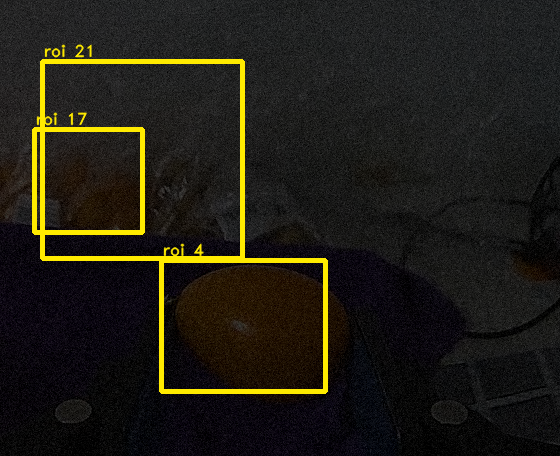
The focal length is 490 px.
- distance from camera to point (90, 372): 10.5 in
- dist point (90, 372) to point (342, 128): 9.3 in
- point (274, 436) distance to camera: 9.1 in
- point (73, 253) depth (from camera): 12.7 in
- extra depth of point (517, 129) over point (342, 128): 2.8 in
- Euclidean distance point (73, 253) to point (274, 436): 7.5 in
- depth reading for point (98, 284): 12.6 in
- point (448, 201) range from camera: 13.9 in
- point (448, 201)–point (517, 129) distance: 5.4 in
